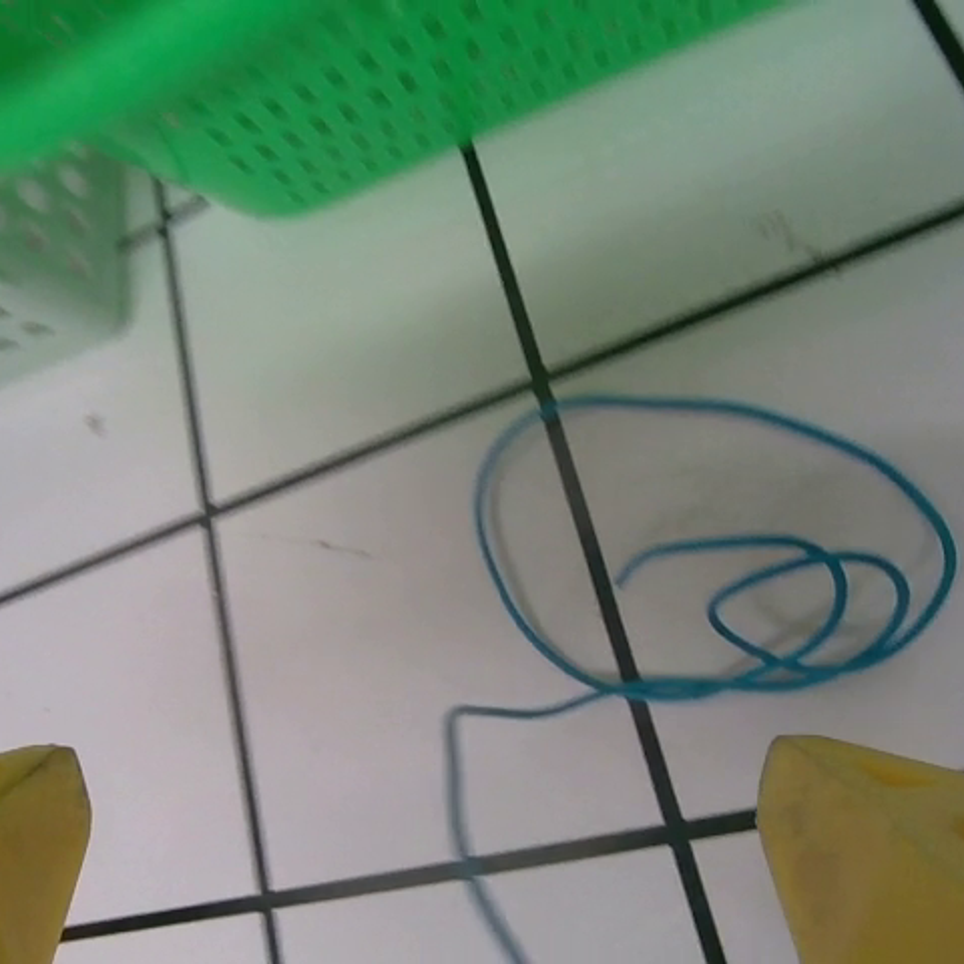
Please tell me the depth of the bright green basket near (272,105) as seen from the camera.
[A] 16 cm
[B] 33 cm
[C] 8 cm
A
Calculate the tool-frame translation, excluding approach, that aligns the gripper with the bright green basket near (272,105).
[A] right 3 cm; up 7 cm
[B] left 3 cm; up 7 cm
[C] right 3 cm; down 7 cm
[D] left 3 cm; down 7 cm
B
